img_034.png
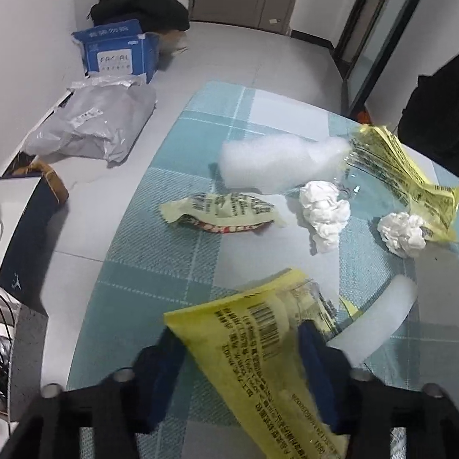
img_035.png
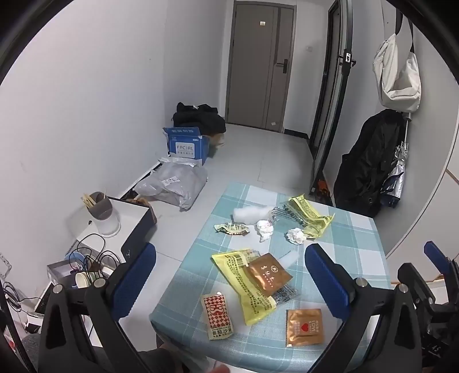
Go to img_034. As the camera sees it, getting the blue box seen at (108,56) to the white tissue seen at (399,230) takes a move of 64.8 centimeters to the right, 81.4 centimeters down and 55.8 centimeters back.
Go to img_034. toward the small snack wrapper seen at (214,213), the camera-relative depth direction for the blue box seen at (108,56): closer
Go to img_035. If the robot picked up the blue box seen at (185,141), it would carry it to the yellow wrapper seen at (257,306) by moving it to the right in the frame.
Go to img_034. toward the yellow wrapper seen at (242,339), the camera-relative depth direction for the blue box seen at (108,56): closer
